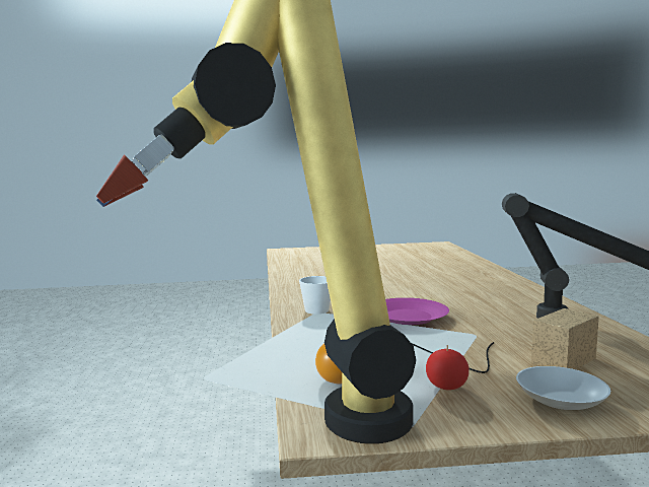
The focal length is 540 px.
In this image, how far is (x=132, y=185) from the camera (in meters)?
0.643

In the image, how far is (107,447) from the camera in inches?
93.52

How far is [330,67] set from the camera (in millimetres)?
691

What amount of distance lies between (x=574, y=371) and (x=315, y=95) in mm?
657

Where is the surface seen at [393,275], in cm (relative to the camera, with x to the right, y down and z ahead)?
(23.1, 10.7, 179.6)

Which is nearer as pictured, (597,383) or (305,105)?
(305,105)

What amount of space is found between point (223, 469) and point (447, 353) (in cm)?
161.1

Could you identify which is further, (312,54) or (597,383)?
(597,383)

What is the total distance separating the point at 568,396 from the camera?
907 millimetres

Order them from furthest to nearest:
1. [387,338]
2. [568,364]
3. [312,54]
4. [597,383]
1. [568,364]
2. [597,383]
3. [387,338]
4. [312,54]

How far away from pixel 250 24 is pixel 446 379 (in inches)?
25.01

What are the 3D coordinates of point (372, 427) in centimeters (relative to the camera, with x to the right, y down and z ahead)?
(6.8, 26.2, 76.4)

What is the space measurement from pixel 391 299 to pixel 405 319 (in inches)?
4.60

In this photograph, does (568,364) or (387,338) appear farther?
(568,364)

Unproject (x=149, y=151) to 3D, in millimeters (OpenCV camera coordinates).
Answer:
(-219, -115, 663)

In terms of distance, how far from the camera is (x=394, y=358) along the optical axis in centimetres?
76.7

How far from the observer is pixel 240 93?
2.244 feet

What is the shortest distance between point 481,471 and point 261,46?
2.037m

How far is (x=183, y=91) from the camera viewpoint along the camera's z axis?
69.0cm

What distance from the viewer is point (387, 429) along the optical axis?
768 millimetres

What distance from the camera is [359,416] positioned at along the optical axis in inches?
30.72

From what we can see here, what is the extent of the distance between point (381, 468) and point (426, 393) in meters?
0.209

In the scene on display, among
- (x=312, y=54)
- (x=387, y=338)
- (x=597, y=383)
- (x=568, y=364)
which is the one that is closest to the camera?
(x=312, y=54)
